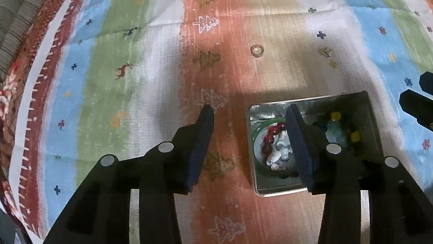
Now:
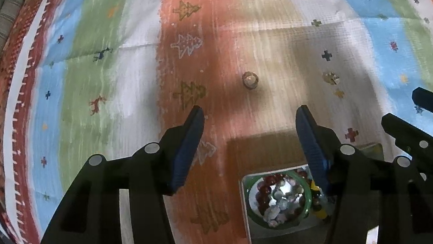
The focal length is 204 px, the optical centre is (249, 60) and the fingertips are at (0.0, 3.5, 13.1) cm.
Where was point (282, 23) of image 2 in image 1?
[283, 10]
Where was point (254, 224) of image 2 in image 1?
[258, 170]
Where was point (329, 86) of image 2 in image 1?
[323, 58]
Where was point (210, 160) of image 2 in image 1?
[221, 110]
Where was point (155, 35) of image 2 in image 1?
[179, 17]
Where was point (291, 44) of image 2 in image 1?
[290, 26]
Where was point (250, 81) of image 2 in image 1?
[257, 51]
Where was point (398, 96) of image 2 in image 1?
[387, 70]
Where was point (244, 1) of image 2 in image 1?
out of view
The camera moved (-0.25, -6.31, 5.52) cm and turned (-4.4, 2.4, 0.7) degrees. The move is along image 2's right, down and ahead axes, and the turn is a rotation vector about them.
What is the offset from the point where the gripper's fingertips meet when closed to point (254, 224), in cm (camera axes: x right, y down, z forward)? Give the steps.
Same point in image 1: (258, 170)
Lens distortion: too large to triangulate
Depth by eye ≈ 16.9 cm
Right of the camera ≈ 0.6 cm
Down from the camera ≈ 17.8 cm
From the fingertips = (right, down, depth) − fingertips = (0.6, 17.8, 16.9) − (0.0, 3.5, 13.1) = (0.6, 14.3, 3.8) cm
If I closed now, would that point be between the fingertips? no
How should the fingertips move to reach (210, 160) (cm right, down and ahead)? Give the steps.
Same point in image 1: (221, 110)
Lens distortion: too large to triangulate
Depth by eye ≈ 20.0 cm
Right of the camera ≈ -4.3 cm
Down from the camera ≈ 10.8 cm
From the fingertips = (right, down, depth) − fingertips = (-4.3, 10.8, 20.0) − (0.0, 3.5, 13.1) = (-4.3, 7.3, 6.9) cm
If I closed now, would that point be between the fingertips? no
